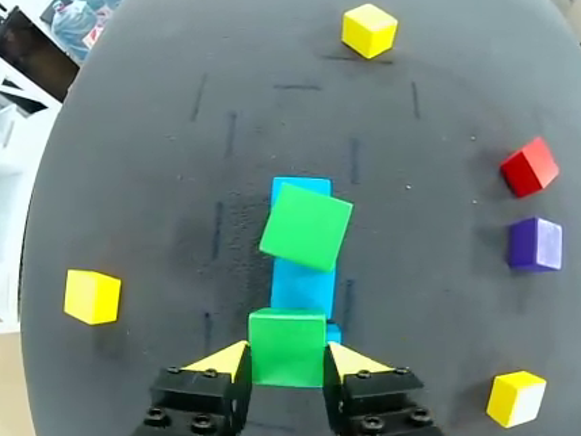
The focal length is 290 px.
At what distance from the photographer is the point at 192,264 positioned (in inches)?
6.77

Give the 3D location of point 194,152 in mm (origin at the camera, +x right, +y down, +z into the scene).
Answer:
(-67, -47, 189)

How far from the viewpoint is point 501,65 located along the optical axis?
0.620 ft

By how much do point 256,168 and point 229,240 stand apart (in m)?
0.049

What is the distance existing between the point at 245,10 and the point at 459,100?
0.685 ft

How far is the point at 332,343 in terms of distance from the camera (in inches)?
3.94

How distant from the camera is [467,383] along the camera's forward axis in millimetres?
139

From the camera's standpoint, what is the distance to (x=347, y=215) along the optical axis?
11.1 cm

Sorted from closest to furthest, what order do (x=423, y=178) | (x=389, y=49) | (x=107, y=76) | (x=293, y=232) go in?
(x=293, y=232) → (x=423, y=178) → (x=389, y=49) → (x=107, y=76)

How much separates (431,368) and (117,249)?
229mm

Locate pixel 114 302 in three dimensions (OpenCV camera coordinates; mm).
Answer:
(-122, 57, 164)

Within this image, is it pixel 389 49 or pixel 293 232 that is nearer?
pixel 293 232

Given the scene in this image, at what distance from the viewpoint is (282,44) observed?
205 mm

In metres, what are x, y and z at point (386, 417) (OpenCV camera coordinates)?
(0.025, 0.051, 0.057)

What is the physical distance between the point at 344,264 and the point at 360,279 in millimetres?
13

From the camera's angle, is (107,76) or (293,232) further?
(107,76)

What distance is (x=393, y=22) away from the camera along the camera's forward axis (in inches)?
6.59

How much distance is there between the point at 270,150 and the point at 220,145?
0.117ft

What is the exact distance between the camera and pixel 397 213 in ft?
0.553

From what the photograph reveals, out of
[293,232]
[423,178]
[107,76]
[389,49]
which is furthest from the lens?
[107,76]

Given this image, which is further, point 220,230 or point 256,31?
point 256,31

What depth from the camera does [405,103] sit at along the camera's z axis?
0.184 metres

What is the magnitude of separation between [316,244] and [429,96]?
16.0 cm
